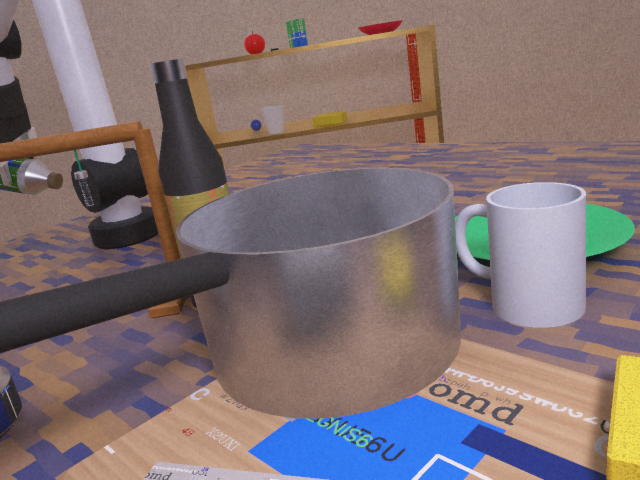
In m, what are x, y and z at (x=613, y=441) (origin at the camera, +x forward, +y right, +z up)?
(0.261, 0.139, -0.095)

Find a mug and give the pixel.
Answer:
(532, 252)

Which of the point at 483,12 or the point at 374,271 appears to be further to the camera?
the point at 483,12

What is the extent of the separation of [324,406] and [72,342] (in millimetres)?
288

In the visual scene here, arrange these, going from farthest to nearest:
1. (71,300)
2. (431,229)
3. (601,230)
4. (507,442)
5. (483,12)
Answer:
(483,12), (601,230), (431,229), (507,442), (71,300)

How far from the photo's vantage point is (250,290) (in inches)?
12.86

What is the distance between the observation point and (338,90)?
8.358 feet

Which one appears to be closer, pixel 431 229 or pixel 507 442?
pixel 507 442

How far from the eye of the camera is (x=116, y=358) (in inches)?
18.55

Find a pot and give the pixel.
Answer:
[298,302]

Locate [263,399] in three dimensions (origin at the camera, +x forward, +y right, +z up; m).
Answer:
(0.359, -0.037, -0.104)

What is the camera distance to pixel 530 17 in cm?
242.7

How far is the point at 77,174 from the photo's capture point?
0.555 m

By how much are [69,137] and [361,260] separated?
1.231ft

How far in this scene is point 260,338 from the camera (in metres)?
0.339

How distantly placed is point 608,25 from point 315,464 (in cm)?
269.5

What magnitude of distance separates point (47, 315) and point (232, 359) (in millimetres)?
140

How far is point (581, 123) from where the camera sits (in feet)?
8.440

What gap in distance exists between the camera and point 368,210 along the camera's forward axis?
494 millimetres
